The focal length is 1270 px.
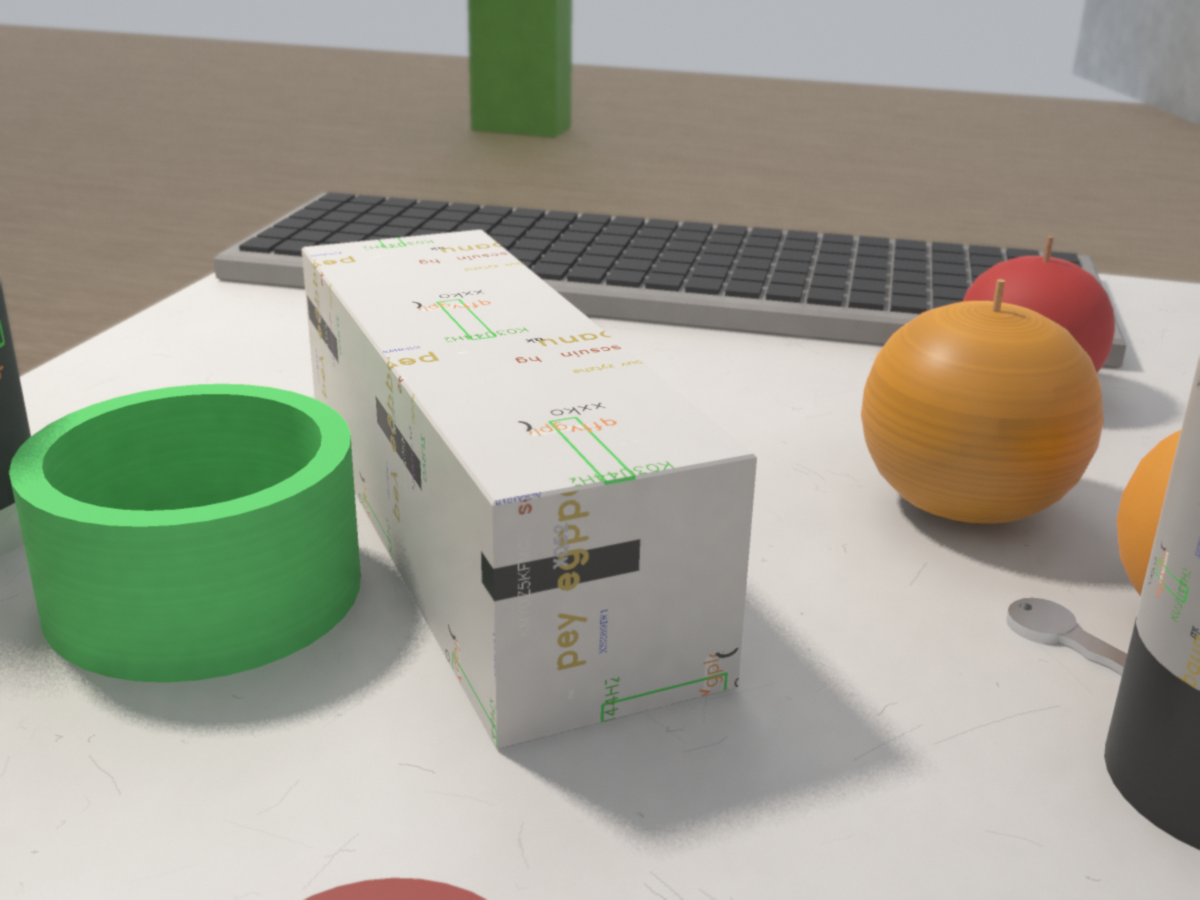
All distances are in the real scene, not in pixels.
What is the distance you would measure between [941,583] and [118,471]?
0.843 feet

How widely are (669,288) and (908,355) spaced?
0.21 metres

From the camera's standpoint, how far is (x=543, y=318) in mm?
396

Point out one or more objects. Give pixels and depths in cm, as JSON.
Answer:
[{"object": "box", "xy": [532, 484], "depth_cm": 29.5}]

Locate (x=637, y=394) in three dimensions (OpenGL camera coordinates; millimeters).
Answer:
(10, 15, -344)

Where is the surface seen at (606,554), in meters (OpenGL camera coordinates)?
(0.002, -0.025, -0.306)

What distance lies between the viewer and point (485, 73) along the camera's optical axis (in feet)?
12.48

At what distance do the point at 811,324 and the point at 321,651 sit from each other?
30.7 cm

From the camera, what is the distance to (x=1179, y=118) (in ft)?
14.13

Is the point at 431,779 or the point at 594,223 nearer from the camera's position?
the point at 431,779

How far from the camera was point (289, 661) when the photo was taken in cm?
35.0

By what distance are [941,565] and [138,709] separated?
24.2 centimetres

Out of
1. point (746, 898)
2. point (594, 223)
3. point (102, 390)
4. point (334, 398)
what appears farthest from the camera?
point (594, 223)

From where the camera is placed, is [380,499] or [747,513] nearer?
[747,513]

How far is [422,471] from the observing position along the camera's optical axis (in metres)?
0.34

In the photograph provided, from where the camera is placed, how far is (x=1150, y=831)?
297 millimetres

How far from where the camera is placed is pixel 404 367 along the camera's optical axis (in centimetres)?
35.8

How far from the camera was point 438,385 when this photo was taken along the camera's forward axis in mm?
347
